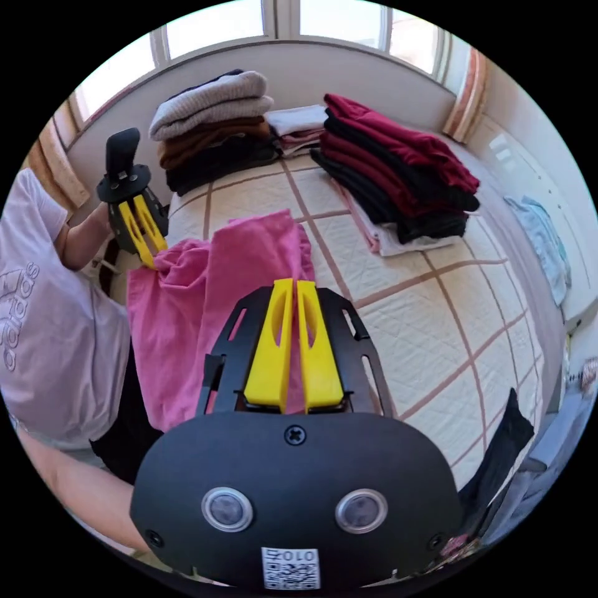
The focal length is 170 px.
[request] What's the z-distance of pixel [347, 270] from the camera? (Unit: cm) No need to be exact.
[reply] 27 cm.
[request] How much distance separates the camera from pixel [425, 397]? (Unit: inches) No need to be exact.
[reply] 8 in.
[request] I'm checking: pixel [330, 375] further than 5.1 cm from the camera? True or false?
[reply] True.
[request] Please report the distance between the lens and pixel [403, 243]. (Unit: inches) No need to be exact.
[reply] 10 in.
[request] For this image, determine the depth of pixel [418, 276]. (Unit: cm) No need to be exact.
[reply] 27 cm.
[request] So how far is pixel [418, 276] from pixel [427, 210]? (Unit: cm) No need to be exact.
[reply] 12 cm.
